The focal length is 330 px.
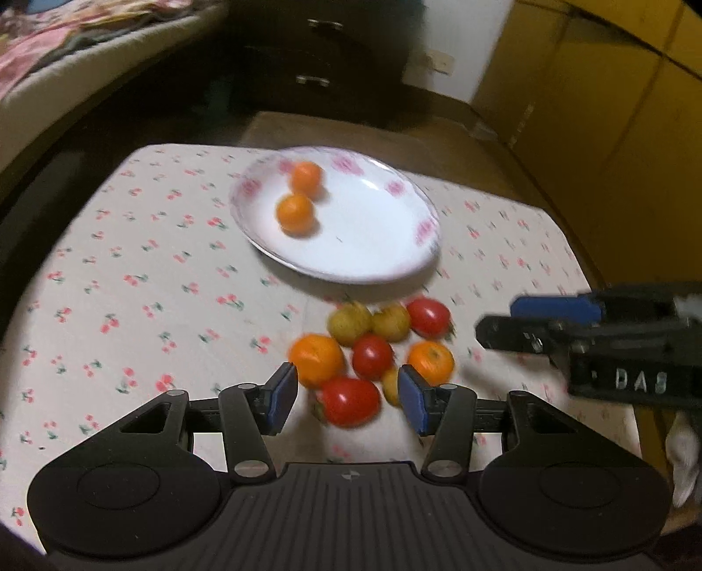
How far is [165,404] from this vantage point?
84mm

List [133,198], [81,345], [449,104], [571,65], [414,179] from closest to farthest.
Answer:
[81,345] < [133,198] < [414,179] < [571,65] < [449,104]

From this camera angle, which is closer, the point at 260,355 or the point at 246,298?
the point at 260,355

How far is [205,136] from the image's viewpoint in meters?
0.81

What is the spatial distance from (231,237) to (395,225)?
0.15 metres

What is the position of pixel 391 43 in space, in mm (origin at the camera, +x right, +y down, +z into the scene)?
(123, -759, 765)

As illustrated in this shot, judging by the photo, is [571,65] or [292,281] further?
[571,65]

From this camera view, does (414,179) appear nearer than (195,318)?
No

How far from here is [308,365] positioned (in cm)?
18.8

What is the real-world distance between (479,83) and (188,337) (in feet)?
5.05

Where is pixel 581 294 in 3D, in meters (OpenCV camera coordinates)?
(0.132, -0.001, 0.154)

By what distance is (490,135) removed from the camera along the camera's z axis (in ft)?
3.73

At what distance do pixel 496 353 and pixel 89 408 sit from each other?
30.4 cm

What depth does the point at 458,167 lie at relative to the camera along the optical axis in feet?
3.42

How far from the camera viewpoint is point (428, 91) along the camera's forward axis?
122.4cm

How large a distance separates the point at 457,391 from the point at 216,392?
0.15m

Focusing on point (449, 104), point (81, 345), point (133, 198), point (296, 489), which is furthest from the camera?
point (449, 104)

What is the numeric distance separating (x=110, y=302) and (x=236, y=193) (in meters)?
0.13

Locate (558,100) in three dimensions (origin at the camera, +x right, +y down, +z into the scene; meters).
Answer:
(0.655, -0.616, 0.738)

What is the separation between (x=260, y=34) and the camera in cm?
70.8

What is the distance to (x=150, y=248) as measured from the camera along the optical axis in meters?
0.24

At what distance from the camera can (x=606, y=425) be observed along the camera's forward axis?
8.94 inches

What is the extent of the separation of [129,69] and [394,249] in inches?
18.08
